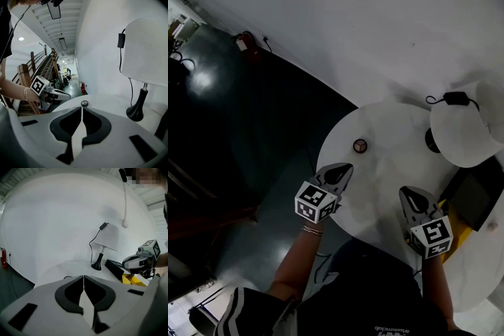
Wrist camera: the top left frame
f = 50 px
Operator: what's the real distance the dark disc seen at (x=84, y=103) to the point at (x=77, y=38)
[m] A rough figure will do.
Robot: roughly 2.5 m
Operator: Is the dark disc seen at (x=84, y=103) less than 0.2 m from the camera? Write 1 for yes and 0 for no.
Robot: 0
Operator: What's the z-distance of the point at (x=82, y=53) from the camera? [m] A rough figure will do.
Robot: roughly 1.4 m
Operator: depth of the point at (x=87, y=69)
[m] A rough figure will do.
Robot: roughly 1.2 m
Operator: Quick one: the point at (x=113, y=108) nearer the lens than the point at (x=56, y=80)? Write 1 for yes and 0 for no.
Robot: 1
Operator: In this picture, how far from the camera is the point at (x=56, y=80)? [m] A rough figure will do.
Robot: roughly 2.2 m
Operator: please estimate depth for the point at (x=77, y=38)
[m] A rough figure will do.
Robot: roughly 1.6 m
